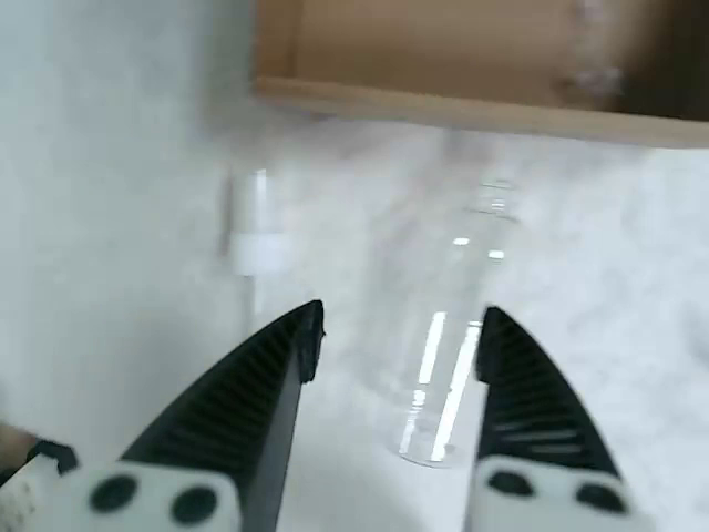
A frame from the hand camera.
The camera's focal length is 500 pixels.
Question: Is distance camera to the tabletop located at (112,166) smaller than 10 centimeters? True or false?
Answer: False.

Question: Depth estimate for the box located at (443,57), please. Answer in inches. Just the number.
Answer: 7.8

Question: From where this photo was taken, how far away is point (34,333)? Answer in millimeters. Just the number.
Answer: 228

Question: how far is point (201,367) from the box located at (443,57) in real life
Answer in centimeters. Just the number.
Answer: 16.9

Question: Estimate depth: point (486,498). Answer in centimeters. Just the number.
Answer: 7.4

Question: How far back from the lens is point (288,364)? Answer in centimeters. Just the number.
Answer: 10.8

